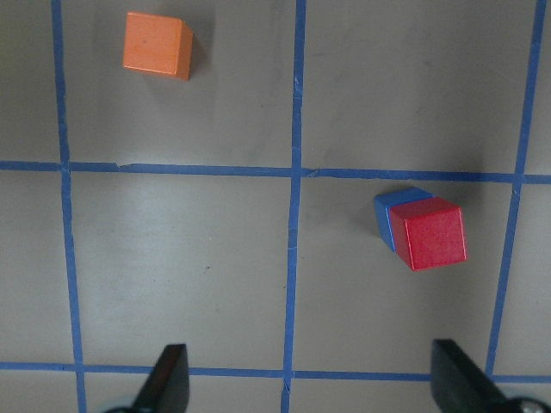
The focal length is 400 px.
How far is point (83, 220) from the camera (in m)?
0.435
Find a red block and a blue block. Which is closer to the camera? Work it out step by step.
Red block: at (427, 225), depth ≈ 33.9 cm
Blue block: at (385, 201), depth ≈ 40.0 cm
Depths: 33.9 < 40.0
Answer: red block
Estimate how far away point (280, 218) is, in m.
0.434
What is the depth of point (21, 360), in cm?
46.9
